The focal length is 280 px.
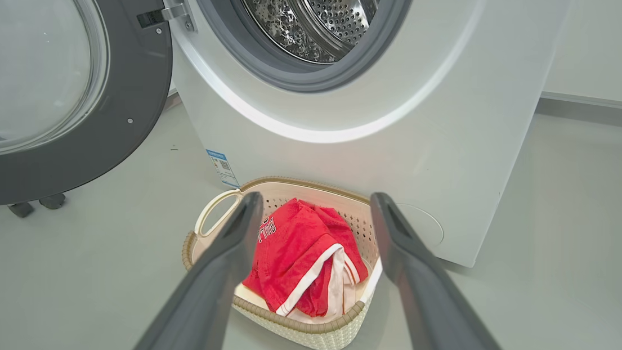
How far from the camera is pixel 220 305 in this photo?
69 mm

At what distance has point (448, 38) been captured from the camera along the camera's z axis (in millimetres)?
297

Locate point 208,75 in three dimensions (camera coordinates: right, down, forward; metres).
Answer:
(-0.177, -0.171, 0.482)

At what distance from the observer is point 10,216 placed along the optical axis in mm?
826

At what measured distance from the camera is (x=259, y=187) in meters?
0.52

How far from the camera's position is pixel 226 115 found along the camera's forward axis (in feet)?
1.70

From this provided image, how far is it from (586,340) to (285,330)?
0.44m

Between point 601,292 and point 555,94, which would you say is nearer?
point 601,292

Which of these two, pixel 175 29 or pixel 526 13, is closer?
pixel 526 13

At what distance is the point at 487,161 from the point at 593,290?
1.069ft

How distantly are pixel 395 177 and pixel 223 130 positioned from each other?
345mm

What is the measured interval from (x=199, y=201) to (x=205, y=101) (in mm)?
318

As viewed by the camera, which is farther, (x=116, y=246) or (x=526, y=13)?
(x=116, y=246)

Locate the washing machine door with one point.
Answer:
(137, 102)

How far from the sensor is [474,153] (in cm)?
33.9

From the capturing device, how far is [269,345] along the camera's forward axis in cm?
42.1

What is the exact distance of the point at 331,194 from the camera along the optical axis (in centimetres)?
47.4

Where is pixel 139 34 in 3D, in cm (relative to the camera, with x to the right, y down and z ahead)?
(-25.6, -21.0, 41.4)
